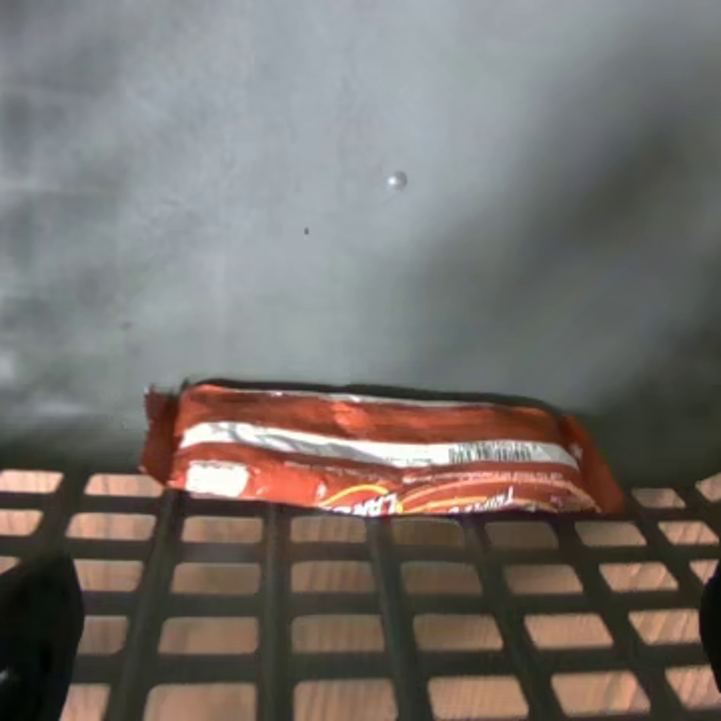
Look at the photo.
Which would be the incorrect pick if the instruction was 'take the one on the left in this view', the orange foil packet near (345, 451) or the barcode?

The barcode

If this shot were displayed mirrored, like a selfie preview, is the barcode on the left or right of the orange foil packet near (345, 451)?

Left

